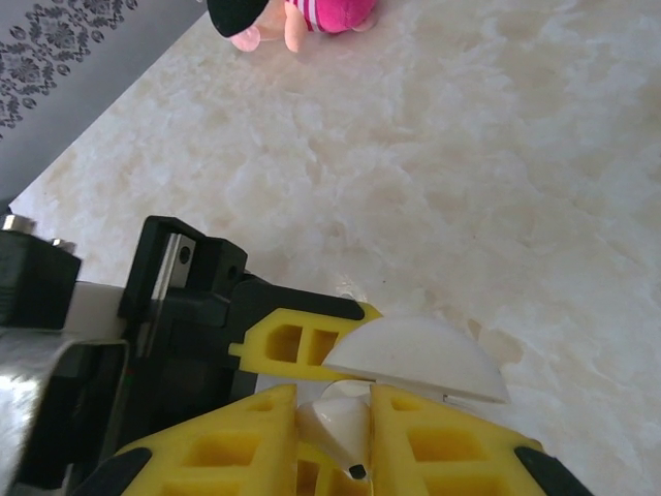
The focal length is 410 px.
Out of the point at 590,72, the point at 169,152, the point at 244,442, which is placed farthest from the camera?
the point at 169,152

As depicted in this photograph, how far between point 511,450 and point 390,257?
255 mm

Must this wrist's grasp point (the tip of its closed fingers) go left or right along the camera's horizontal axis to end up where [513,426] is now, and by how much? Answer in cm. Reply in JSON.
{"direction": "right", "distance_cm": 11.3}

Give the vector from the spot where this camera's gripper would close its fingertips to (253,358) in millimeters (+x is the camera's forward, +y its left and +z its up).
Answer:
(22, 23, 5)

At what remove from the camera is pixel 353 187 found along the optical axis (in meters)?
0.35

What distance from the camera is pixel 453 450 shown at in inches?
2.82

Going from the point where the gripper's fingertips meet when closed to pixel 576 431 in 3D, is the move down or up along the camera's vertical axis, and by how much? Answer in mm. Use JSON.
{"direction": "down", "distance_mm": 71}

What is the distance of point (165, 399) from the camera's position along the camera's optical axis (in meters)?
0.12

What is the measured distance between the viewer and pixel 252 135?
1.348 ft

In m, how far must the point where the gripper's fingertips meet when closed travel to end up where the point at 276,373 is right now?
0.03

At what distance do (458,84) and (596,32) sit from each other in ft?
0.36

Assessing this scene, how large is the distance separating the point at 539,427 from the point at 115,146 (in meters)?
0.51

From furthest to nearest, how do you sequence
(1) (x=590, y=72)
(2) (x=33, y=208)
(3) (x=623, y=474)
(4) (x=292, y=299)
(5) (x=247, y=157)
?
(2) (x=33, y=208)
(5) (x=247, y=157)
(1) (x=590, y=72)
(3) (x=623, y=474)
(4) (x=292, y=299)

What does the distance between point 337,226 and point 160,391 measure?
0.24 metres

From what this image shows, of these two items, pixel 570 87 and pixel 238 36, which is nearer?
pixel 570 87

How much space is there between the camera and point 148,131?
47.1 cm

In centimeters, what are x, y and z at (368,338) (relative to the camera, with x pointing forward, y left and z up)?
(10.1, -0.9, -2.1)

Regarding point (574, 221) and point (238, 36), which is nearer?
point (574, 221)

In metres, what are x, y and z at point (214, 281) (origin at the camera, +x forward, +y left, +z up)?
(0.145, 0.042, -0.010)

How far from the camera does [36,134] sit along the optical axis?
0.53 m

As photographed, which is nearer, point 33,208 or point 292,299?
point 292,299

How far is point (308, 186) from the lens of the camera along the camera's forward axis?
366mm

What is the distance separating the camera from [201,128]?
44.1cm

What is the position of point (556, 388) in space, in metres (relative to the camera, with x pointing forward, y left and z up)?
(0.249, -0.140, -0.084)

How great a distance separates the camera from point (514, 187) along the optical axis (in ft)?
0.99

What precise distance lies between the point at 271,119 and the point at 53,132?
337 millimetres

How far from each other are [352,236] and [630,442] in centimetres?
22.1
